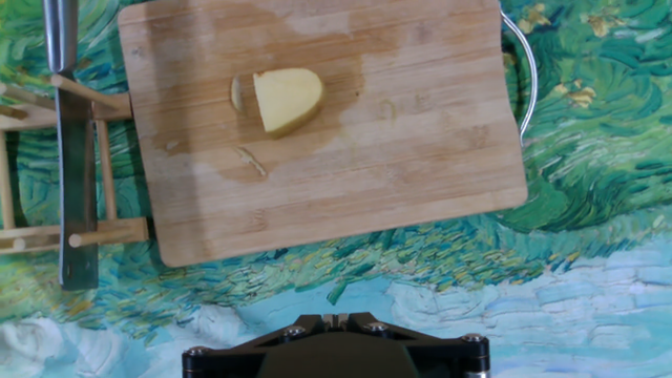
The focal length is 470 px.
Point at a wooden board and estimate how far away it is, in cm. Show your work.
Pixel: (402, 159)
Edge pixels: (140, 138), (503, 75)
Size in pixels = sqrt((503 - 140)^2 + (138 - 75)^2) = 368 px
Actual size: about 32.6 cm
Depth = focal length * actual size / size in pixels = 470 * 32.6 / 368 = 41.6 cm
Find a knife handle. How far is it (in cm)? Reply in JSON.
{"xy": [61, 61], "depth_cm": 34.6}
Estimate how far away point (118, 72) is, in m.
0.44
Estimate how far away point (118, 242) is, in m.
0.43
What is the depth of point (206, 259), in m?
0.43
